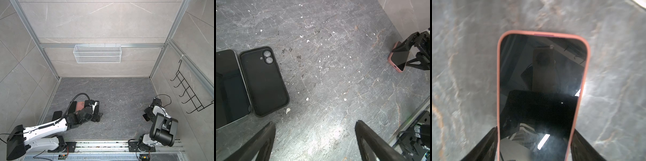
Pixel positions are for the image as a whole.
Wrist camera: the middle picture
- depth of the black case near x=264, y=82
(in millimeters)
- 215mm
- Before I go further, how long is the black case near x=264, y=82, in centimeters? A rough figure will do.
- 15cm
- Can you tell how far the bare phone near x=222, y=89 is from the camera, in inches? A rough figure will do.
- 7in
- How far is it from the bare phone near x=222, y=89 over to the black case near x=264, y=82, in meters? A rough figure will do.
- 0.08m
